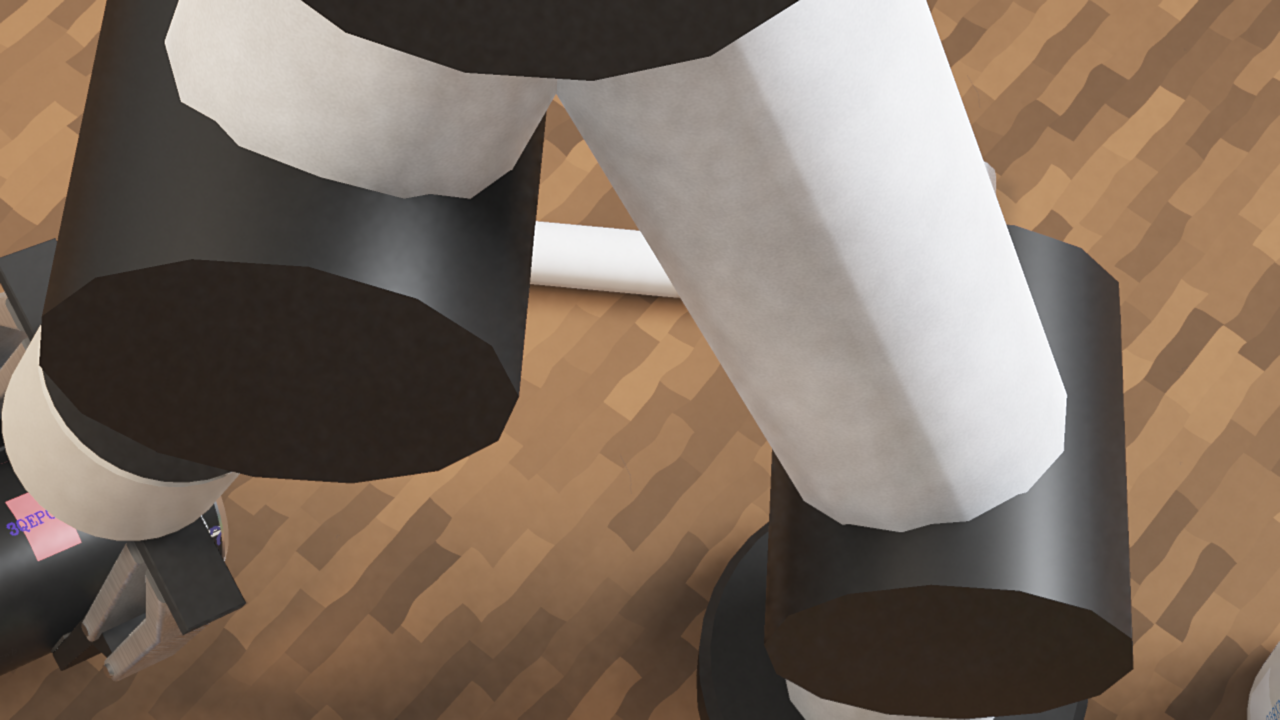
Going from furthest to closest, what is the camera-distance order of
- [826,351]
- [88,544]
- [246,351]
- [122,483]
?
[88,544]
[122,483]
[826,351]
[246,351]

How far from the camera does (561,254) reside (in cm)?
94.3

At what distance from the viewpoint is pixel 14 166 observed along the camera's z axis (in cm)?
98.7

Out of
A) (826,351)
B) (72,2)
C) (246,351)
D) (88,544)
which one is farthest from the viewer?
(72,2)

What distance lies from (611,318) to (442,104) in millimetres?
484

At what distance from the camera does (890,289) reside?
1.820 feet

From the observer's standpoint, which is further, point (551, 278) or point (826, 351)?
point (551, 278)

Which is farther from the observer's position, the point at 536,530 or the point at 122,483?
the point at 536,530

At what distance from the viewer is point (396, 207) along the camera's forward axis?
501 mm

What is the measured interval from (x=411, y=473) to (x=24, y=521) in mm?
267

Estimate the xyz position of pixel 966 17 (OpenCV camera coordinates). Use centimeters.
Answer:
(14.0, -14.7, 102.8)

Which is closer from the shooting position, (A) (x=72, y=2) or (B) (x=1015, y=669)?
(B) (x=1015, y=669)

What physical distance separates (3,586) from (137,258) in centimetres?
32.2

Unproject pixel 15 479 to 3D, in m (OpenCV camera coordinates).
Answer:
(-0.209, 0.040, 0.803)

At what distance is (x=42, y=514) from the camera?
79.4 cm

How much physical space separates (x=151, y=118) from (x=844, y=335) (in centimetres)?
16.8

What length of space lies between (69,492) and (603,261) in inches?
12.37

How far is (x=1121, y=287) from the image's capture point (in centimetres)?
96.7

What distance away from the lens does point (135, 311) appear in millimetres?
507

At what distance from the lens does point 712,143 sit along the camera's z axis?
49.3 cm

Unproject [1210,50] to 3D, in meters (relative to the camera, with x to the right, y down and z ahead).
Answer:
(0.243, -0.132, 1.022)

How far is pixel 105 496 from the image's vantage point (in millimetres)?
668

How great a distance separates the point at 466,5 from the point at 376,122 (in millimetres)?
59
